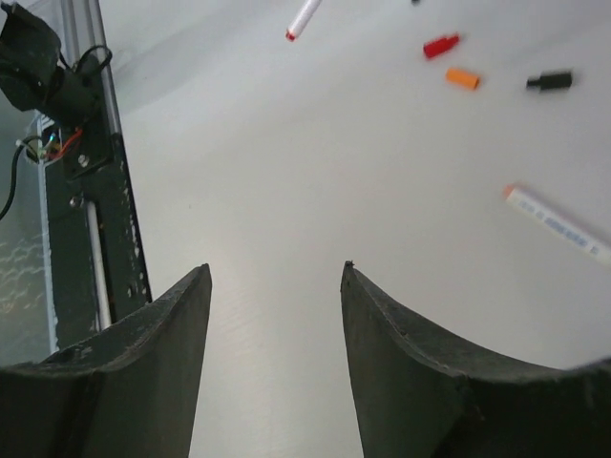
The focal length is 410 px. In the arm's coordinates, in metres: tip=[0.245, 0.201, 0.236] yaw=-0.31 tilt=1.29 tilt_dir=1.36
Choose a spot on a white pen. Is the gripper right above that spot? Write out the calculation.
White pen: at (525, 202)
Going straight down, the gripper lands at: (363, 342)
Error right in the picture: about 0.142 m
Error up in the picture: about 0.105 m
Picture right, in the arm's axes = (cos(yaw), sin(yaw)) = (cos(-0.31), sin(-0.31)) = (0.952, -0.305)
Picture up, in the arm's axes = (-sin(yaw), cos(yaw)) = (0.305, 0.952)
Move = error right * picture right + error up * picture up = 0.142 * (0.952, -0.305) + 0.105 * (0.305, 0.952) = (0.167, 0.057) m
Target = tip + move = (0.245, 0.201) + (0.167, 0.057) = (0.412, 0.258) m
Length of the move = sqrt(0.167^2 + 0.057^2) = 0.176 m
Lined up (within 0.02 m)? 0.176 >= 0.02, so no
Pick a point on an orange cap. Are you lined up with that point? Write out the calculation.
Orange cap: at (457, 76)
Going straight down, the gripper lands at: (363, 342)
Error right in the picture: about 0.111 m
Error up in the picture: about 0.240 m
Picture right, in the arm's axes = (cos(yaw), sin(yaw)) = (cos(-0.31), sin(-0.31)) = (0.952, -0.305)
Picture up, in the arm's axes = (-sin(yaw), cos(yaw)) = (0.305, 0.952)
Move = error right * picture right + error up * picture up = 0.111 * (0.952, -0.305) + 0.240 * (0.305, 0.952) = (0.179, 0.195) m
Target = tip + move = (0.245, 0.201) + (0.179, 0.195) = (0.424, 0.396) m
Length of the move = sqrt(0.179^2 + 0.195^2) = 0.265 m
Lined up (within 0.02 m)? 0.265 >= 0.02, so no
